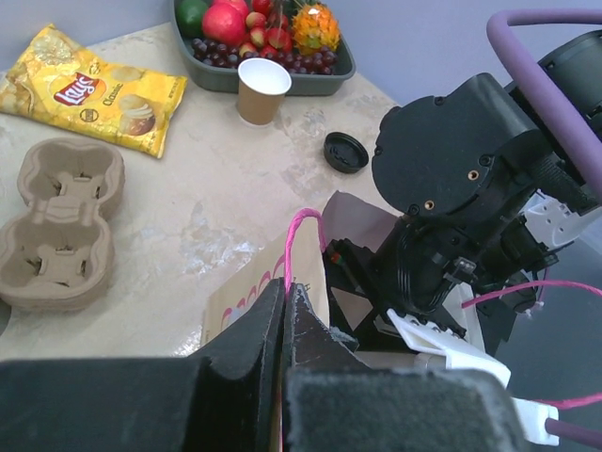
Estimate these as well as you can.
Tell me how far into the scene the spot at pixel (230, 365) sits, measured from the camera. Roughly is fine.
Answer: Roughly 7 cm from the viewpoint.
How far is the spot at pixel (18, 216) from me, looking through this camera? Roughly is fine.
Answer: Close to 39 cm.
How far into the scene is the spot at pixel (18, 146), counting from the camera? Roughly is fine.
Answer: The camera is 50 cm from the spot at pixel (18, 146).
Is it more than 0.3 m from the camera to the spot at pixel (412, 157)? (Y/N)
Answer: N
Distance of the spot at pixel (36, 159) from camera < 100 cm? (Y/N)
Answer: Y
